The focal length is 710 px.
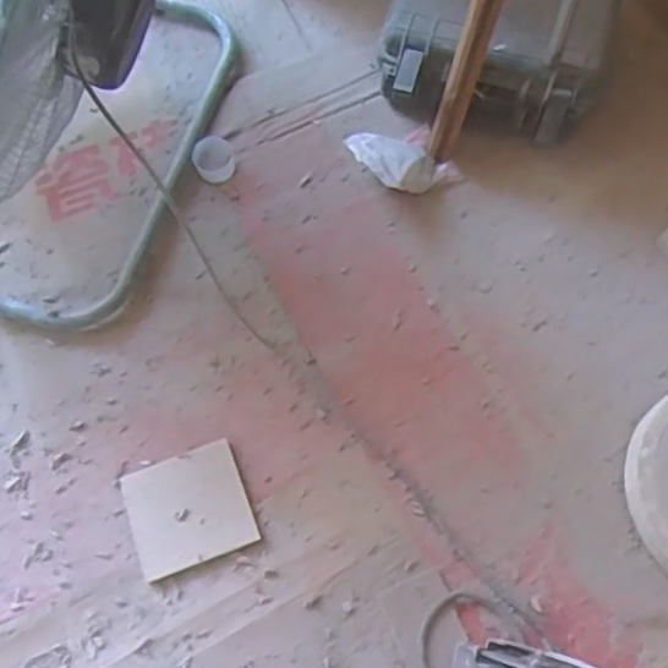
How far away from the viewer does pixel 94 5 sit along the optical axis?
643 millimetres

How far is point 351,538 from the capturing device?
2.574 feet

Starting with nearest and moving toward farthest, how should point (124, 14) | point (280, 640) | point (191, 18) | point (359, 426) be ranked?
point (124, 14)
point (280, 640)
point (359, 426)
point (191, 18)

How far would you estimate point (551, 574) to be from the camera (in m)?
0.775

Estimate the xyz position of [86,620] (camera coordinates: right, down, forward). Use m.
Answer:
(-0.259, 0.300, 0.742)

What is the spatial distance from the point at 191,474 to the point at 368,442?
20.4 cm

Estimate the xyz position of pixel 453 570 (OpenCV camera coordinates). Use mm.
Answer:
(129, 256, 769)

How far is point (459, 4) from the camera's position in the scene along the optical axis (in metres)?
0.875

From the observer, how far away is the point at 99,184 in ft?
3.110

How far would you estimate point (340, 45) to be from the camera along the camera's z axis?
3.362ft

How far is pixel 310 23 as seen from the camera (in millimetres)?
1035

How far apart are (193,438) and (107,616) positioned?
20.5 cm

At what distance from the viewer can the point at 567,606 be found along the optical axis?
2.508ft

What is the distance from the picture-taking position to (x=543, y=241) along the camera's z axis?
35.96 inches

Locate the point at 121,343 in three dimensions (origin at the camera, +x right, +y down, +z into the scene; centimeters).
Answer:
(-25.9, 1.1, 86.6)

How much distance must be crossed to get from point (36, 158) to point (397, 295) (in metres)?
0.445

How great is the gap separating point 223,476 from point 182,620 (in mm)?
155

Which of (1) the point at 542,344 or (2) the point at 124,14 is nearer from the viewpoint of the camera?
(2) the point at 124,14

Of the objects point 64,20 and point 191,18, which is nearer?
point 64,20

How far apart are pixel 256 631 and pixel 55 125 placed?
60.2 cm

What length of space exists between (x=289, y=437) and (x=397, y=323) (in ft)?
0.627

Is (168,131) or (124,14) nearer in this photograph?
(124,14)

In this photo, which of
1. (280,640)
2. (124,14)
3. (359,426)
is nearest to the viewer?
(124,14)
